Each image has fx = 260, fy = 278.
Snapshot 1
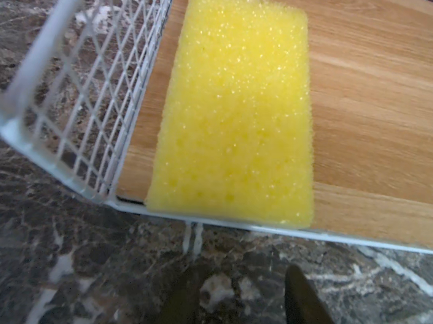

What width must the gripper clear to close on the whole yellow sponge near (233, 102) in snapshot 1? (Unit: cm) Just about 7.0 centimeters.
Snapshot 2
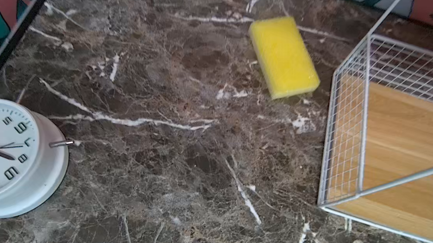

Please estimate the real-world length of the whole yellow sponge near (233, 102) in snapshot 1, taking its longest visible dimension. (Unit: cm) My estimate is 11.6 centimeters.
